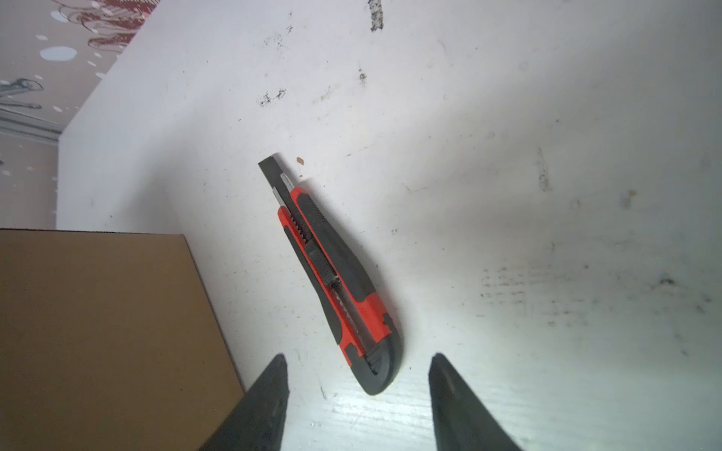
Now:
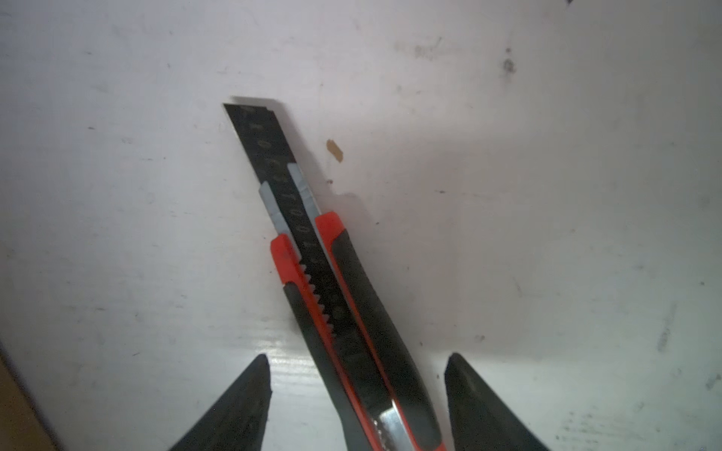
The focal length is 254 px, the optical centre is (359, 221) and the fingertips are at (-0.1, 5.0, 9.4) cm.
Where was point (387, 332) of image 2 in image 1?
[331, 237]
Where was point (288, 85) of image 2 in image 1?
[279, 144]
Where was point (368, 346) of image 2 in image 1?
[319, 245]
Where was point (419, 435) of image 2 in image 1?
[354, 293]
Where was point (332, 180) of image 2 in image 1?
[302, 174]
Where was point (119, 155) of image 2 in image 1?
[234, 202]
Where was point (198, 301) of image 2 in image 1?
[263, 256]
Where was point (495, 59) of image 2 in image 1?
[355, 78]
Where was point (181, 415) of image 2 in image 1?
[263, 322]
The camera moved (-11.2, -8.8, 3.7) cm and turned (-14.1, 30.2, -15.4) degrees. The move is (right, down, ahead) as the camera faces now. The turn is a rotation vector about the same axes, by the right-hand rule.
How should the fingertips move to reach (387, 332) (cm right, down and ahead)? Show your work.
Match in image 1: (331, 237)
Lens distortion: small
Without the rotation = (331, 237) rotated by (14.1, -30.2, 15.4) degrees = (175, 137)
Parallax in x = 175 − 387 = -212 px
Pixels from centre = 175 − 359 = -184 px
Depth = (focal length × move right − pixels from centre × move ahead) ÷ parallax = (254 × (-11.2) − (-184) × 3.7) ÷ (-212) = (-2844.8 − (-680.8)) ÷ (-212) = -2164 ÷ (-212) = 10.2 cm
Right of the camera ≈ 1.1 cm
Down from the camera ≈ 4.2 cm
Offset = (right, down, depth) − fingertips = (1.1, 4.2, 10.2) − (-0.1, 5.0, 9.4) = (1.2, -0.8, 0.8) cm
Between the fingers? maybe
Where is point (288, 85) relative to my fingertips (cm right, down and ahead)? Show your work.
Match in image 1: (279, 144)
Lens distortion: small
Without the rotation = (279, 144) rotated by (14.1, -30.2, 15.4) degrees = (103, -40)
Parallax in x = 103 − 288 = -185 px
Pixels from centre = 103 − 359 = -256 px
Depth = (focal length × move right − pixels from centre × move ahead) ÷ parallax = (254 × (-11.2) − (-256) × 3.7) ÷ (-185) = (-2844.8 − (-947.2)) ÷ (-185) = -1897.6 ÷ (-185) = 10.3 cm
Right of the camera ≈ -2.9 cm
Down from the camera ≈ -5.2 cm
Offset = (right, down, depth) − fingertips = (-2.9, -5.2, 10.3) − (-0.1, 5.0, 9.4) = (-2.8, -10.2, 0.9) cm
Between the fingers? no
